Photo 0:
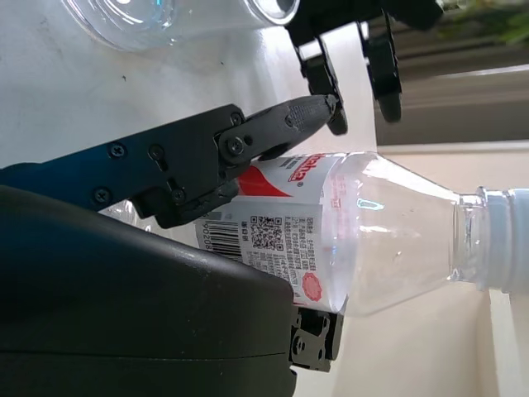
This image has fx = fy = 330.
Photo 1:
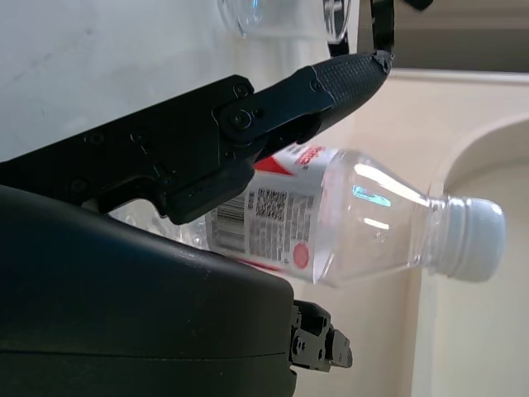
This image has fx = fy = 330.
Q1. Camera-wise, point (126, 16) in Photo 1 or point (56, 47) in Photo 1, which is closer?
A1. point (56, 47) in Photo 1

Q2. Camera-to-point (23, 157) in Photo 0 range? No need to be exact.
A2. around 12 centimetres

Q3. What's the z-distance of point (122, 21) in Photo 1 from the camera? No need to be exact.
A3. around 16 centimetres

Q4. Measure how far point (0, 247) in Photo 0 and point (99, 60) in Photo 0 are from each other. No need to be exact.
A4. around 13 centimetres

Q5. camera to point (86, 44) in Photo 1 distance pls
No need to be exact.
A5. around 14 centimetres

